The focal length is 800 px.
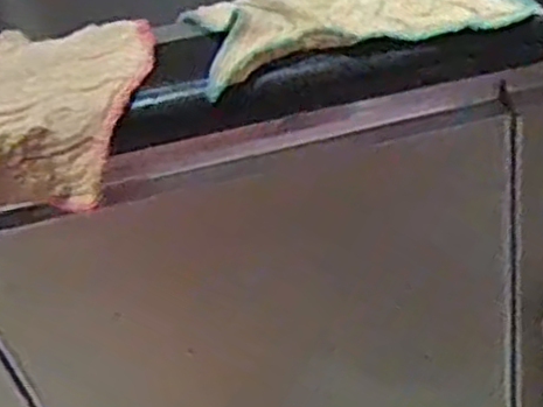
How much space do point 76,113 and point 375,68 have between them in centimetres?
16.9

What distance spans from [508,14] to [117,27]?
9.56 inches

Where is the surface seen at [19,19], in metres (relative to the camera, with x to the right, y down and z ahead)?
(-0.220, -0.162, 0.771)

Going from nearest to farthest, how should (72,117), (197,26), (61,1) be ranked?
(72,117) < (197,26) < (61,1)

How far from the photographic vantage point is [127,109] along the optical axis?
0.460 m

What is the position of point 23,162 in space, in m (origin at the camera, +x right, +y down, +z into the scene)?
(-0.132, -0.021, 0.464)

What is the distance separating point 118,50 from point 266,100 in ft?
0.320

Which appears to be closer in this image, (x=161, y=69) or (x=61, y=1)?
(x=161, y=69)

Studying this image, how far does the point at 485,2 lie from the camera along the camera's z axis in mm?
470

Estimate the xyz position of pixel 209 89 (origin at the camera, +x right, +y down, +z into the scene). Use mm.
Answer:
(-33, -63, 465)

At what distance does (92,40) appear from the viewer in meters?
0.527

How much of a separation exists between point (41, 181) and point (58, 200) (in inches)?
0.58

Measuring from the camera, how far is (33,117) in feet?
1.525

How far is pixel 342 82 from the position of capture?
48.3cm

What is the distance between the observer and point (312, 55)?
18.46 inches

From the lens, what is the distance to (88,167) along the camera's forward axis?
46.3 centimetres

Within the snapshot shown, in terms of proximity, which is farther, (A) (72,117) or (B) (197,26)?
(B) (197,26)

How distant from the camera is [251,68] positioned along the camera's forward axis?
18.17 inches

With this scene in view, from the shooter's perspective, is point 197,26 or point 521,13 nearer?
point 521,13

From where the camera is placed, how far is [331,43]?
1.527 ft

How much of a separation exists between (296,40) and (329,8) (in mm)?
43

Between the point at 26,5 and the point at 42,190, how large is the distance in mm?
356

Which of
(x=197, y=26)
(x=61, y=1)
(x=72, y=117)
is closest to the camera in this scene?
(x=72, y=117)
